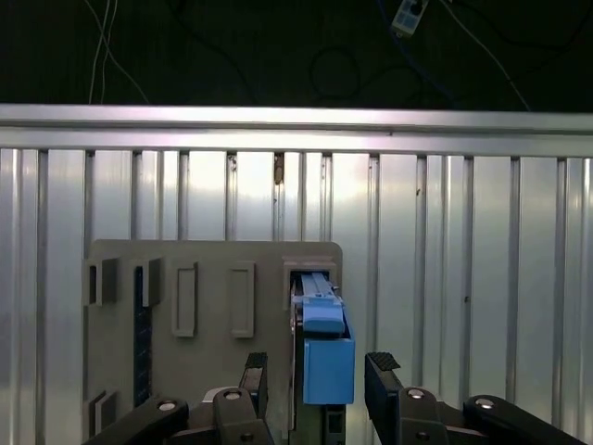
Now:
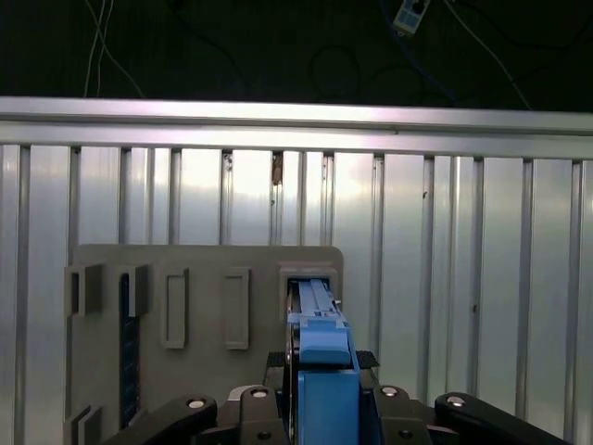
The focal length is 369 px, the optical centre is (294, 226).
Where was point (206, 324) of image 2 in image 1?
[213, 315]
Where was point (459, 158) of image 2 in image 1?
[450, 158]
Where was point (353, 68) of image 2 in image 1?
[352, 69]
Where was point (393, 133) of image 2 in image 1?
[388, 134]
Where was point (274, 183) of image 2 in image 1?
[276, 182]
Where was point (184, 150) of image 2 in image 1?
[192, 153]
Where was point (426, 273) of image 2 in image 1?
[420, 265]
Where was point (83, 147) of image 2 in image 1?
[97, 151]
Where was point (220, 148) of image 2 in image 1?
[225, 150]
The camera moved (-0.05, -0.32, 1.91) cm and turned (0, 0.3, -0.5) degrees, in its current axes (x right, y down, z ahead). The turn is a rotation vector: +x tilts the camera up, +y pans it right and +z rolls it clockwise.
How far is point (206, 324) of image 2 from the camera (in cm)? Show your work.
Same point in image 1: (213, 315)
Lens distortion: small
Corrected for the turn = (213, 315) rotated by (0, -0.3, 0.5) degrees = (210, 314)
Parallax in y = 314 - 324 = -10 px
Pixels from centre = 314 - 226 = 88 px
Depth = (focal length * move down - pixels from centre * move ahead) / parallax = (369 * (-0.32) - 88 * 1.91) / (-10) = (-118.08 - 168.08) / (-10) = -286.16 / (-10) = 28.6 cm
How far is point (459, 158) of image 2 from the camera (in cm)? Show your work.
Same point in image 1: (450, 158)
Lens distortion: small
Corrected for the turn = (450, 158) rotated by (0, -0.3, 0.5) degrees = (448, 160)
Parallax in x = 448 - 459 = -11 px
Pixels from centre = 448 - 294 = 154 px
Depth = (focal length * move right - pixels from centre * move ahead) / parallax = (369 * (-0.05) - 154 * 1.91) / (-11) = (-18.45 - 294.14) / (-11) = -312.59 / (-11) = 28.4 cm
